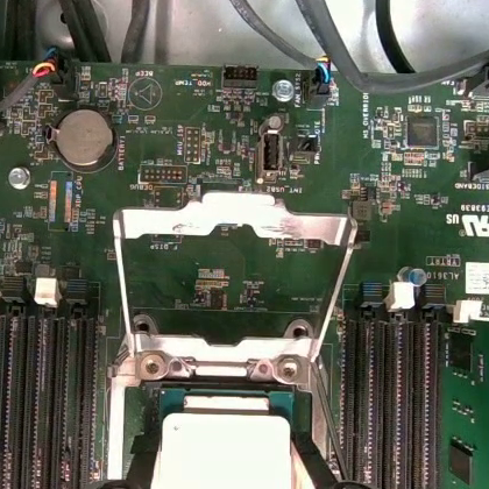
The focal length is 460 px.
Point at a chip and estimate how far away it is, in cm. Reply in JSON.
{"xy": [422, 127], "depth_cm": 16.8}
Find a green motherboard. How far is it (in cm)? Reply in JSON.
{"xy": [452, 181], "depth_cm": 16.8}
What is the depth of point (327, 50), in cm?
13.7
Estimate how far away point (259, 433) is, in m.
0.149
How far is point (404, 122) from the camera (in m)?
0.169
